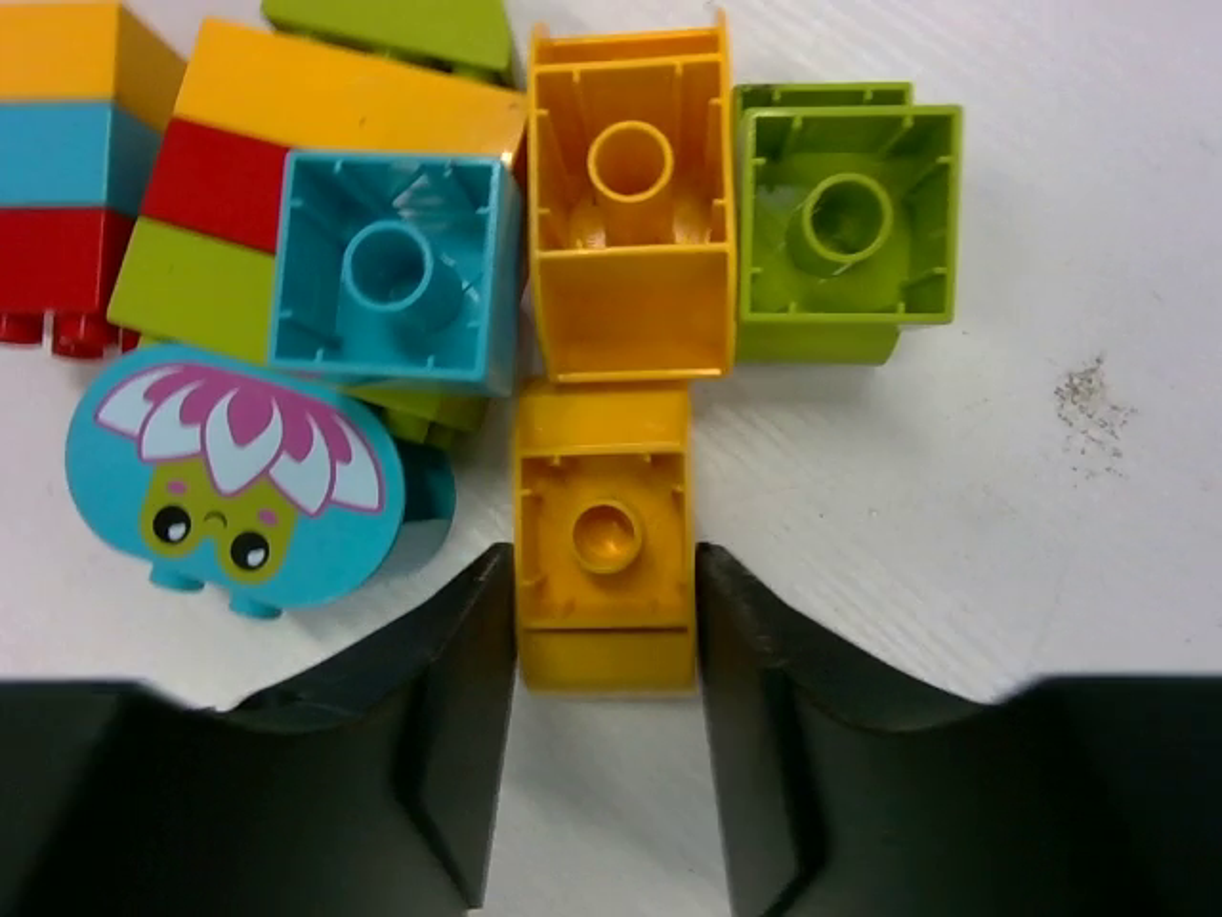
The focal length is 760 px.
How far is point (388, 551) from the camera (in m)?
0.125
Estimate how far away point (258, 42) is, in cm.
13.1
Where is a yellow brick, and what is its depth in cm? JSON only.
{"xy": [65, 52], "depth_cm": 13.5}
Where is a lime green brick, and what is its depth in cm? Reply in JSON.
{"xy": [188, 287], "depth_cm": 12.9}
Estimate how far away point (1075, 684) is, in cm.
3.3
